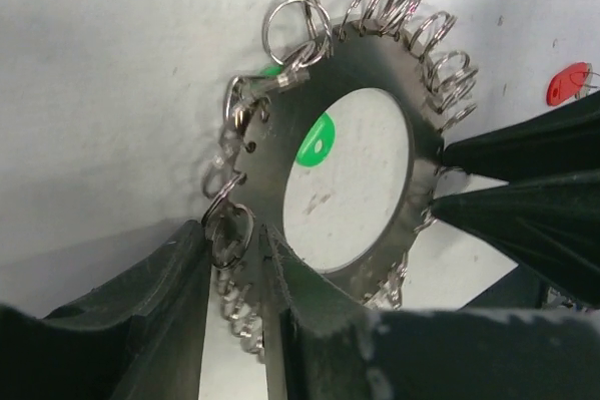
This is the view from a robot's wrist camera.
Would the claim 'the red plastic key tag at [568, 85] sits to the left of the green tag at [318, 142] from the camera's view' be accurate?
No.
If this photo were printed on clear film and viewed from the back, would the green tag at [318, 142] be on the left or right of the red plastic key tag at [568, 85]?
Right.
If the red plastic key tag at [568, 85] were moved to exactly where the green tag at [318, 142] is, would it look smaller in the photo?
No.
